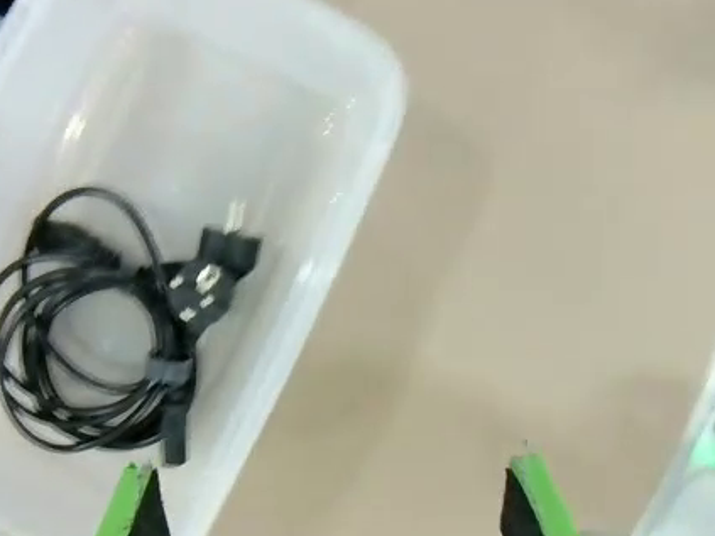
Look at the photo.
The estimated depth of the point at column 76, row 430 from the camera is 361 millimeters.
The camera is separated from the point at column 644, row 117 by 433 millimeters.
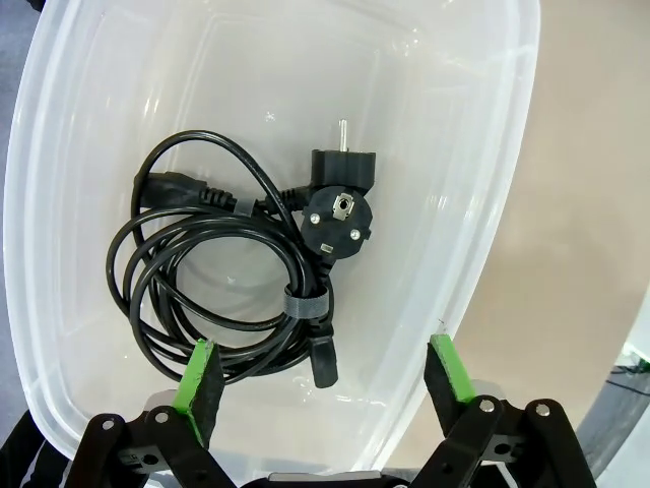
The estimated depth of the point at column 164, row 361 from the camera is 260 millimeters.
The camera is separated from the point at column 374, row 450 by 181 millimeters.
